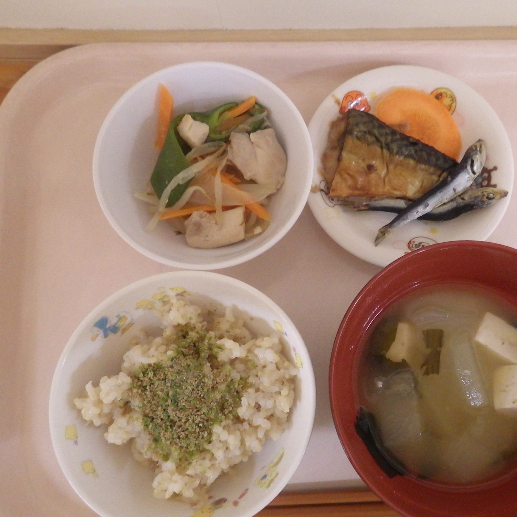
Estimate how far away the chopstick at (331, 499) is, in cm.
29.4
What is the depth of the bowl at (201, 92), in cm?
29.7
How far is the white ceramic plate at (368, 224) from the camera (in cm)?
31.7
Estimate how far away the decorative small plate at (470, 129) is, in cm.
31.7
